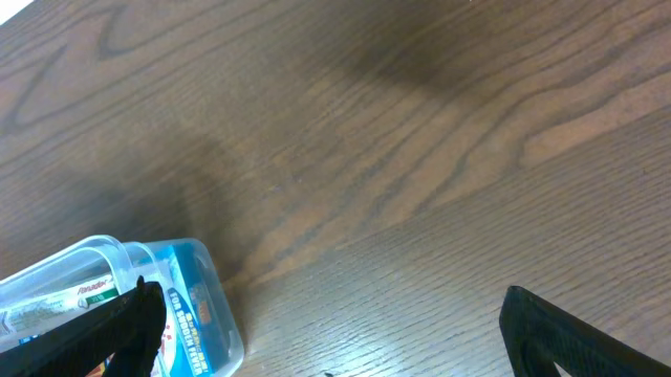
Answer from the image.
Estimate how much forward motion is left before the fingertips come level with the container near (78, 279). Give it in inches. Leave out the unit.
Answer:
4.0
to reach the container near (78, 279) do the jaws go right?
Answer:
no
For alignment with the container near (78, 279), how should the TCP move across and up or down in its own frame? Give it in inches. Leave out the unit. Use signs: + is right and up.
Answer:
(-6.5, -2.9)
